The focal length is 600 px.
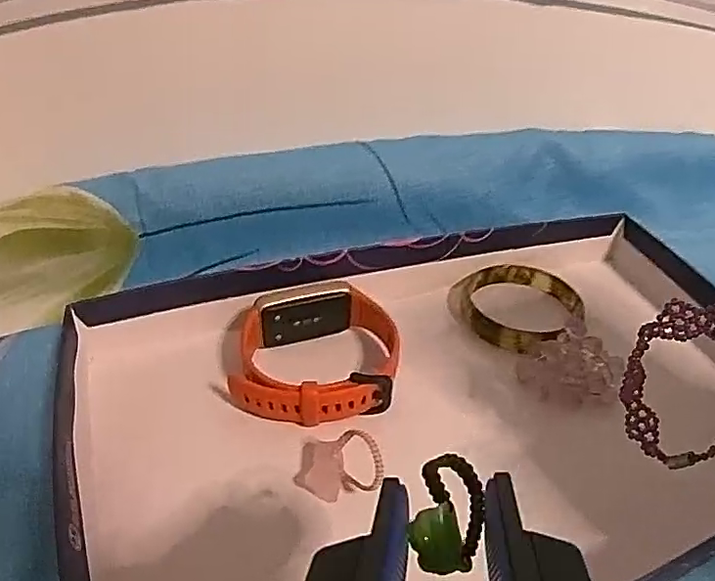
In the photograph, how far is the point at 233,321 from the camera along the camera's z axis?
26.6cm

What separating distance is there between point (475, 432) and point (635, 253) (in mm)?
163

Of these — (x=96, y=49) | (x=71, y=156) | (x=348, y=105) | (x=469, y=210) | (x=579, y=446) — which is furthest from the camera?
(x=469, y=210)

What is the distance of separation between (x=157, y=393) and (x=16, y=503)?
2.98 inches

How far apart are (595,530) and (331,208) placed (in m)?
0.223

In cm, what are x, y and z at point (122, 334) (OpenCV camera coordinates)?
(-10.4, 1.7, 25.2)

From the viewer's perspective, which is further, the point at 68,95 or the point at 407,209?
the point at 407,209

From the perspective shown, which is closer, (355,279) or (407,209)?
(355,279)

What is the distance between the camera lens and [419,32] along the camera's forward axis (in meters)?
0.327

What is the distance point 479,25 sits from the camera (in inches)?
13.22

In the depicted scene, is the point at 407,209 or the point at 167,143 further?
the point at 407,209

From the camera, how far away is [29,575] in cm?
16.5

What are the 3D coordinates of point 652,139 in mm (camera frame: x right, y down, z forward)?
(222, -120, 412)

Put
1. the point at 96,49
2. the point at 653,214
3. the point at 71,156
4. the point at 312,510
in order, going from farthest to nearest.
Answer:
the point at 653,214, the point at 71,156, the point at 96,49, the point at 312,510

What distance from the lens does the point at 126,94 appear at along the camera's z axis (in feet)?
0.960

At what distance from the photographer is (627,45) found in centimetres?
37.2

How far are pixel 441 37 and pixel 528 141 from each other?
9.3 cm

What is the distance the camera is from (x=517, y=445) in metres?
0.220

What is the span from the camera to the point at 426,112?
35.8cm

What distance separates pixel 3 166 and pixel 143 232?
9.2cm

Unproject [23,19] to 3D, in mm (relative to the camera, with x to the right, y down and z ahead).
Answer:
(-173, -139, 249)

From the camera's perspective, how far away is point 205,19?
0.286 metres

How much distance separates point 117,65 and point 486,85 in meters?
0.220
